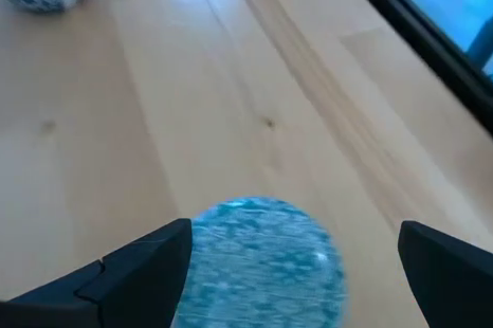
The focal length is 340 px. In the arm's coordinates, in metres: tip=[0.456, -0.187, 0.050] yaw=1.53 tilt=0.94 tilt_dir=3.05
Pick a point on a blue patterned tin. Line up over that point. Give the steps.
Blue patterned tin: at (259, 278)
Spot straight below the gripper: (289, 246)
Error right in the picture ≈ -0.011 m
Error up in the picture ≈ -0.011 m
Picture right, in the arm's axes = (cos(yaw), sin(yaw)) = (cos(1.53), sin(1.53)) = (0.041, 0.999)
Picture up, in the arm's axes = (-sin(yaw), cos(yaw)) = (-0.999, 0.041)
Move = error right * picture right + error up * picture up = -0.011 * (0.041, 0.999) + (-0.011) * (-0.999, 0.041) = (0.011, -0.011) m
Goal = tip + move = (0.456, -0.187) + (0.011, -0.011) = (0.467, -0.198) m
Distance to move = sqrt(0.011^2 + (-0.011)^2) = 0.016 m
Already lined up (within 0.02 m)? 0.016 < 0.02, so yes
